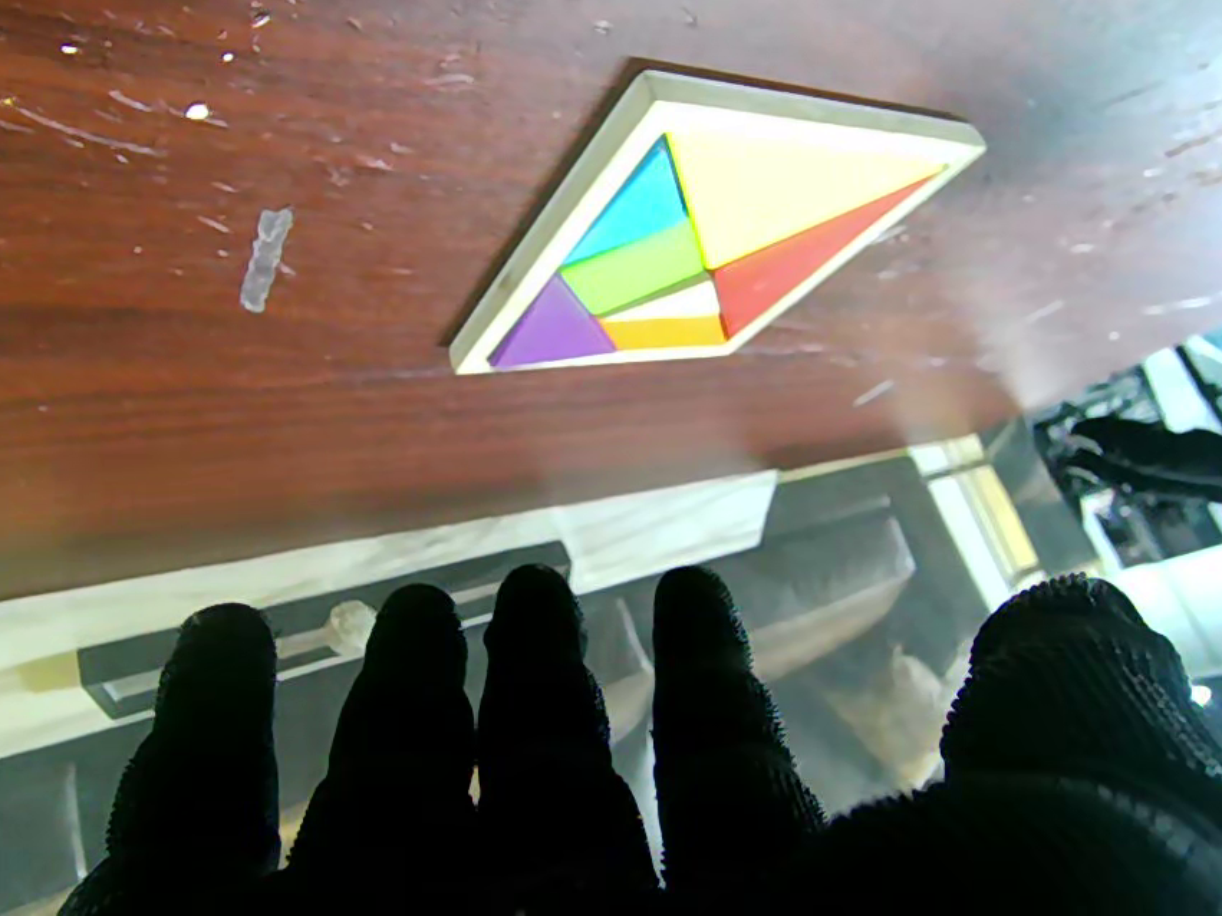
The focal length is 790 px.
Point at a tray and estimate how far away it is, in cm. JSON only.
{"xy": [560, 234], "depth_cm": 26.8}
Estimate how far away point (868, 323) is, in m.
0.485
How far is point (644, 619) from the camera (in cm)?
72.9
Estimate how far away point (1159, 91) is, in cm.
31.4
